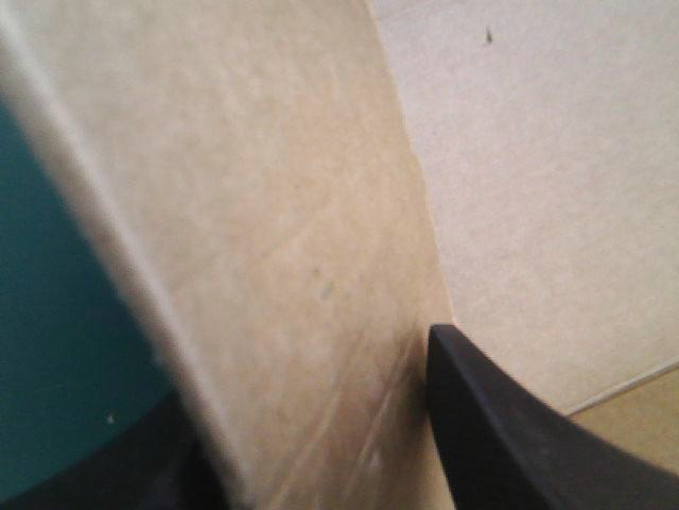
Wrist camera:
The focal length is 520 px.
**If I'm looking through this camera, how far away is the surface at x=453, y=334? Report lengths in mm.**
110

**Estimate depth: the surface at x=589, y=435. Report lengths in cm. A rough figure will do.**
7

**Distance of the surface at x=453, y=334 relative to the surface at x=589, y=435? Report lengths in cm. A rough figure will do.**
4

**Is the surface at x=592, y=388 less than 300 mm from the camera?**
Yes.

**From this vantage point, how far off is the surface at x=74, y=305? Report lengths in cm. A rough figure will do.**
16

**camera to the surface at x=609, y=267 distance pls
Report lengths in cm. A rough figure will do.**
19

